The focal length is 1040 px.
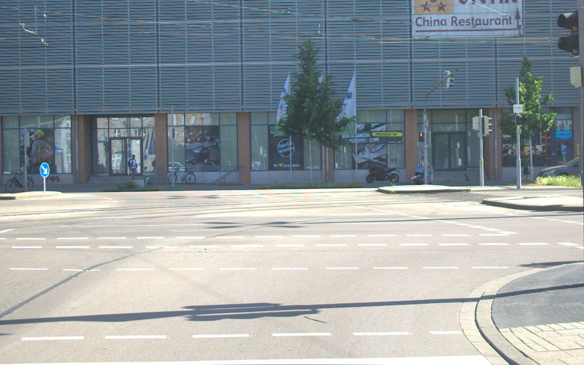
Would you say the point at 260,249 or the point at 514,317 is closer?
the point at 514,317

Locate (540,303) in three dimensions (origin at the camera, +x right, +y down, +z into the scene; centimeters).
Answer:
(261, 129, 1088)

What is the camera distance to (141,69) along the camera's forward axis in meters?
66.5

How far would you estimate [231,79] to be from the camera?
6633 cm

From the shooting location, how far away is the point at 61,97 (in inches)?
2640

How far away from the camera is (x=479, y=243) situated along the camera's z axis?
1786 cm

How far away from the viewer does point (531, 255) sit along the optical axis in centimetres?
1620

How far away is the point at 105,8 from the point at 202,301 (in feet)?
190

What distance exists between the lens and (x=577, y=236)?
63.7 ft

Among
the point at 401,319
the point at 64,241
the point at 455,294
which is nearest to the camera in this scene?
the point at 401,319

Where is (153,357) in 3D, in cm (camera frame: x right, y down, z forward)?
(-105, 137, 804)

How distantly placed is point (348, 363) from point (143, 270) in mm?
6398

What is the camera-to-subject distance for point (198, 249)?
54.2 ft

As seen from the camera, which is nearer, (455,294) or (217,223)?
(455,294)

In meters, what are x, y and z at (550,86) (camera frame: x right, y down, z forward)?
(14.42, -5.06, 57.69)

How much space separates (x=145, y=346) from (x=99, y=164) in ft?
201

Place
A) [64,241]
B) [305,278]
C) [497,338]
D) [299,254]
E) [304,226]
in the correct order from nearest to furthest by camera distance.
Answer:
1. [497,338]
2. [305,278]
3. [299,254]
4. [64,241]
5. [304,226]

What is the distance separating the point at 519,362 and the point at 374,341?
1.35 metres

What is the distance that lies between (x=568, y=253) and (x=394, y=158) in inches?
1980

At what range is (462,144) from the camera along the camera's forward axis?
68515mm

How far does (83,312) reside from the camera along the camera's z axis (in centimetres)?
1018

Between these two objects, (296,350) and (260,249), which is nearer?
(296,350)

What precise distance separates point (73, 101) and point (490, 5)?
27170 mm
